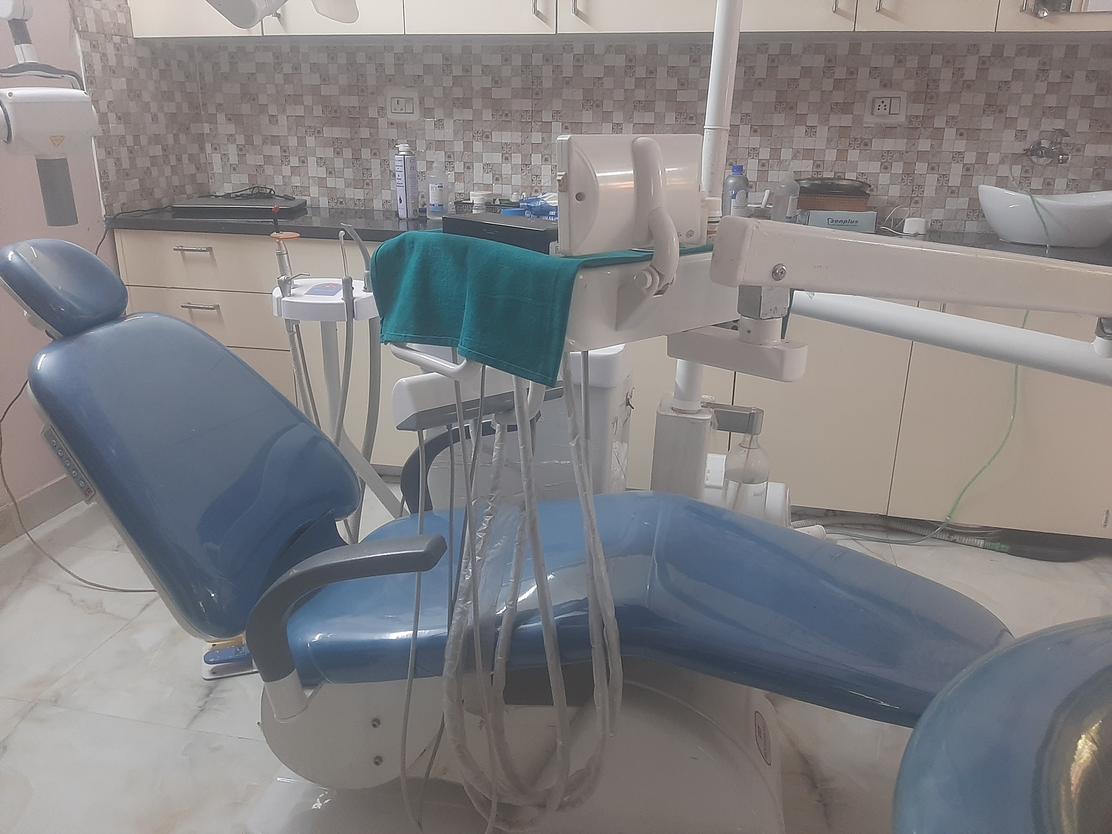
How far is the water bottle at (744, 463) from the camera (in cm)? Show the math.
Edges: (754, 408), (742, 513)
Real size: about 21.6 cm
Size in the image = sqrt((754 - 742)^2 + (513 - 408)^2) = 106 px
Focal length: about 870 px
Distance from the camera = focal length * real size / size in the image = 870 * 21.6 / 106 = 177.3 cm
